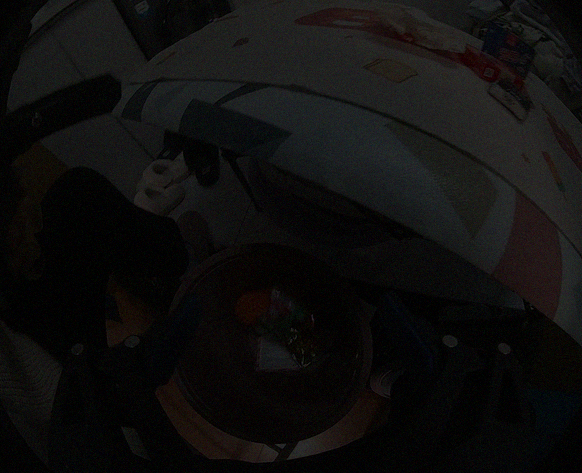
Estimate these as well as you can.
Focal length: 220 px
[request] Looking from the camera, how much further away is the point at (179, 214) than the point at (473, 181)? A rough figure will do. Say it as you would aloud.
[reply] sixty-four centimetres
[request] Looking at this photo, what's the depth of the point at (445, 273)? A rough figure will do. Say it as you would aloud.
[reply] fifty-four centimetres
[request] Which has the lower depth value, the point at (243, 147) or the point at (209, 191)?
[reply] the point at (243, 147)
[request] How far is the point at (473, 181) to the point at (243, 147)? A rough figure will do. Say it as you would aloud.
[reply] sixteen centimetres
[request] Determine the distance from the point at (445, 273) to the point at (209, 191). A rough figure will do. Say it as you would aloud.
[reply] eighty-one centimetres
